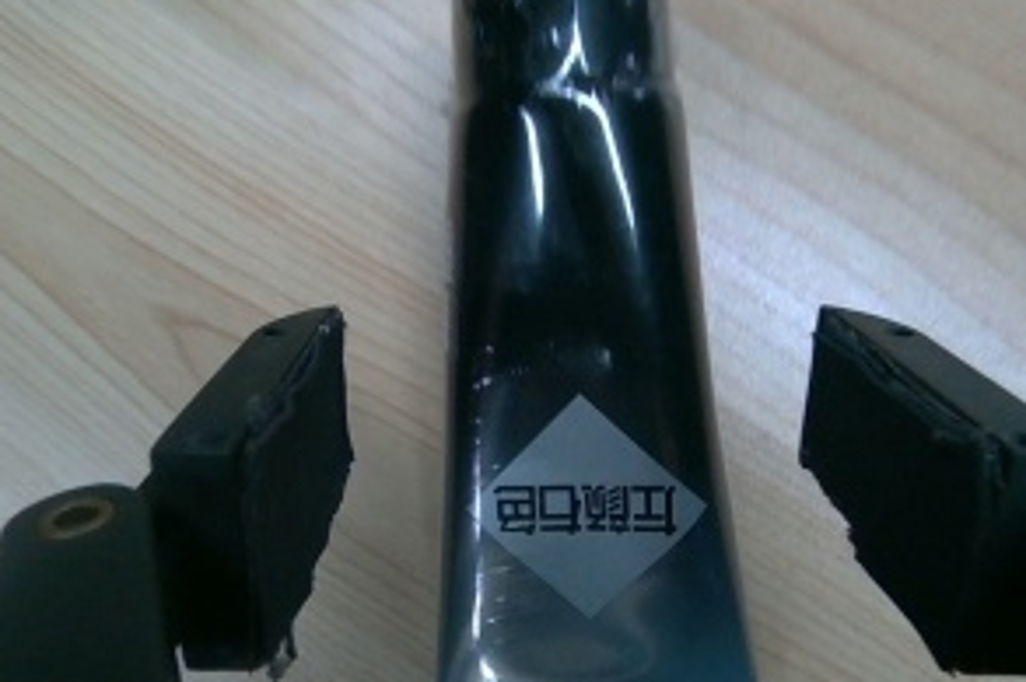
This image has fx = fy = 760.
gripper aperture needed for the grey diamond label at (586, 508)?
I'd estimate 2.6 centimetres.
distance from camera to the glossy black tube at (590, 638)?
11.8 centimetres.
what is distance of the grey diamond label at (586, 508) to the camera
Looks like 12.2 centimetres.
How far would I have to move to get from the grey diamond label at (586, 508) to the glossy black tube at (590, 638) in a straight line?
Looks like 2.0 centimetres.
